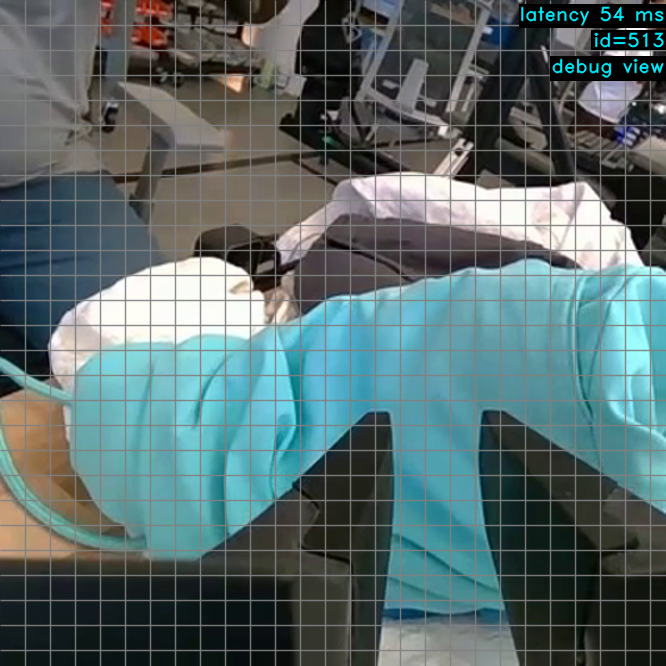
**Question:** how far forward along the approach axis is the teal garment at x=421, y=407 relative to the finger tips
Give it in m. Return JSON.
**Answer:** {"value_m": 0.083}

